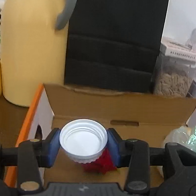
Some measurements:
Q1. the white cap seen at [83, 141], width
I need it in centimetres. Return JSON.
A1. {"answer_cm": 3.5}

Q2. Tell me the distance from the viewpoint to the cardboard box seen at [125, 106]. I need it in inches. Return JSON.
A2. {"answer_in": 13.2}

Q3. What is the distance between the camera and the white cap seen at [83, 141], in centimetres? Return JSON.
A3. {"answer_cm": 13.7}

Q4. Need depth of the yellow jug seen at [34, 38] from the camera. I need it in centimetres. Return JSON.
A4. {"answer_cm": 30.8}

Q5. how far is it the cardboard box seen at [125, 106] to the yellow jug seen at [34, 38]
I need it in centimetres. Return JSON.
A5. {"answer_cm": 20.6}

